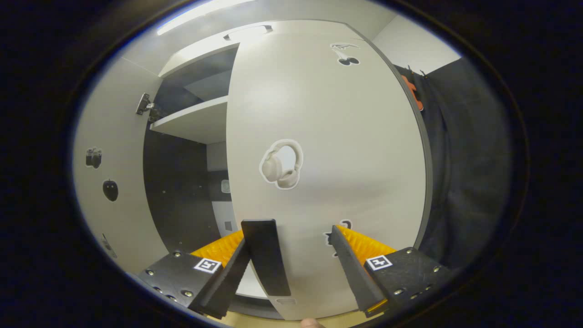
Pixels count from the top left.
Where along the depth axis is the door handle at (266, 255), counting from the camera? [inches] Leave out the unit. 4.6
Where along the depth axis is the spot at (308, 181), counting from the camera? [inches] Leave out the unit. 5.6
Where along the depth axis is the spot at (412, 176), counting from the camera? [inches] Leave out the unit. 5.6
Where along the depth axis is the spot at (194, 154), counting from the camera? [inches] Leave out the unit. 15.4
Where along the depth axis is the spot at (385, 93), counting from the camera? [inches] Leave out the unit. 5.8
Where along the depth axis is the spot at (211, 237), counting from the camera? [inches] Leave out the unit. 16.0
